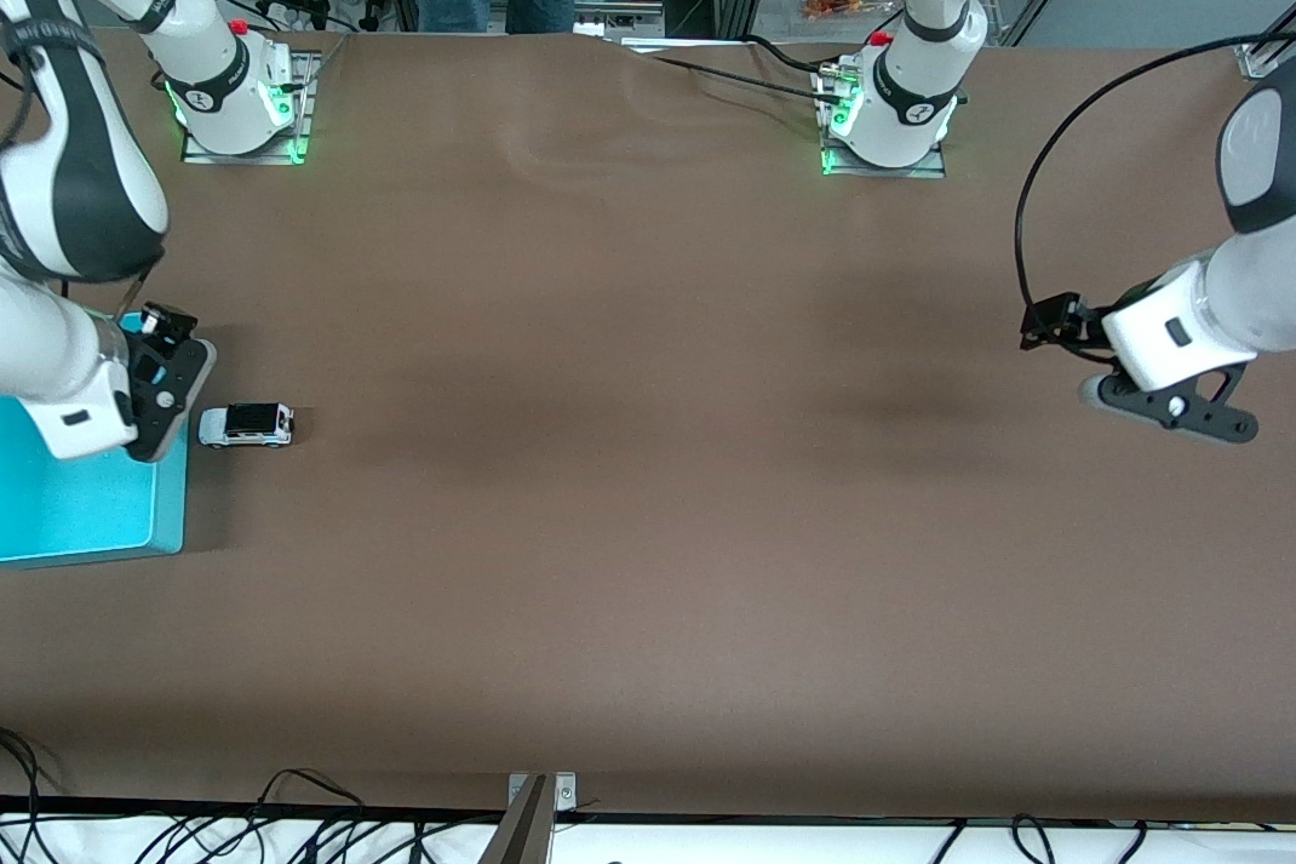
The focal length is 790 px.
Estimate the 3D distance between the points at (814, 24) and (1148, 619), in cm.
177.6
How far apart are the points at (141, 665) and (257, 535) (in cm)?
21.1
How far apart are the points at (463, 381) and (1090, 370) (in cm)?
90.3
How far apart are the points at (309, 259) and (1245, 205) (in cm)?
106.8
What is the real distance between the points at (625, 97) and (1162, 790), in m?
1.19
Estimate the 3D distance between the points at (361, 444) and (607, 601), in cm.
40.2
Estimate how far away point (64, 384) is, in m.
0.62
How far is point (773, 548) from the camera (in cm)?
105.4
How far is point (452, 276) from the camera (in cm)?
118.9
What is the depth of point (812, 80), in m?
1.29
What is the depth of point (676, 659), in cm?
101.1
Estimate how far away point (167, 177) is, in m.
1.25
